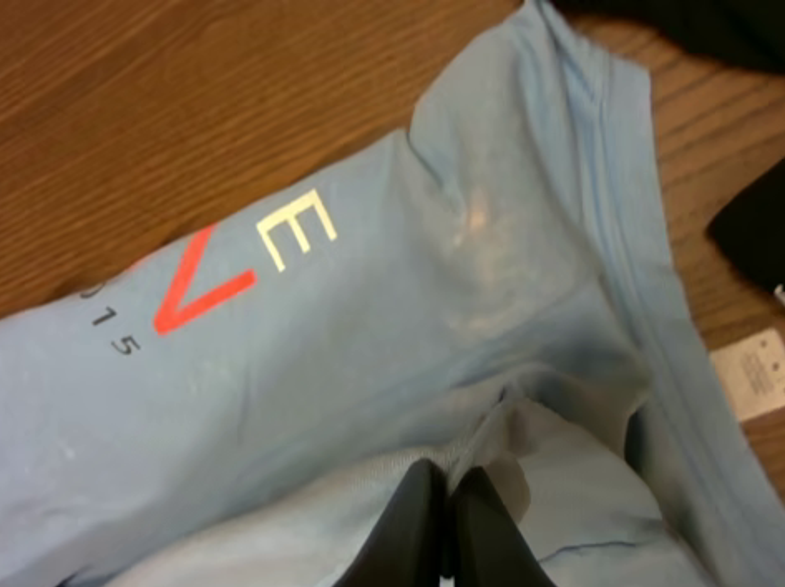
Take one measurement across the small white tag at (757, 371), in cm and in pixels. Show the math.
Actual span ≈ 2.6 cm
Edges: (744, 339), (774, 409)
Span in the image = √((774 − 744)² + (409 − 339)²) = 76 px
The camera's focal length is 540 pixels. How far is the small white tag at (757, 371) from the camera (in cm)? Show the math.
Distance from the camera = focal length × actual span ÷ span in the image = 540 × 2.6 ÷ 76 = 18.5 cm
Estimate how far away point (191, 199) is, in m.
0.250
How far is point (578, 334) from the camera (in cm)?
19.7
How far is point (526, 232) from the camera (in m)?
0.197
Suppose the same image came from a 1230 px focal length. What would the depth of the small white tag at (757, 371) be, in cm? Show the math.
Distance from the camera = focal length × actual span ÷ span in the image = 1230 × 2.6 ÷ 76 = 42.1 cm
